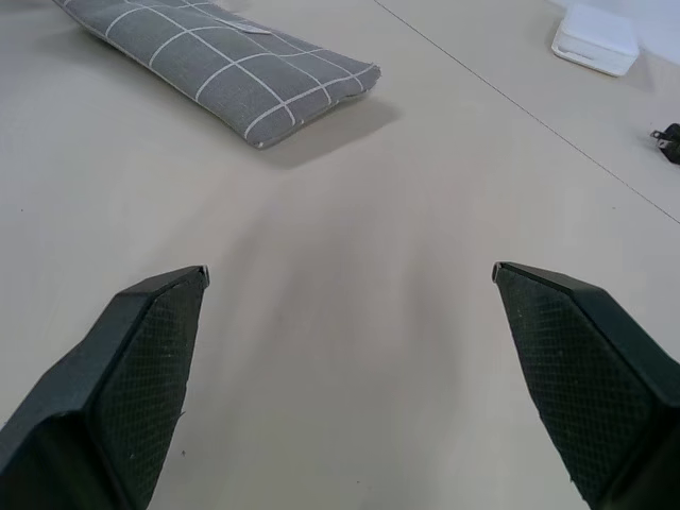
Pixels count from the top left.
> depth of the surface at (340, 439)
0.137 m
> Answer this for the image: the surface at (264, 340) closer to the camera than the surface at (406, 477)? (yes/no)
no
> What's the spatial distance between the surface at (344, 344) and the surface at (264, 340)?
0.031 m
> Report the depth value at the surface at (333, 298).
0.175 m
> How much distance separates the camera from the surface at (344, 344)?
0.161 m
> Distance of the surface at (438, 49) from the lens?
0.363 m
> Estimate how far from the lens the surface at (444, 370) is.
0.158 m
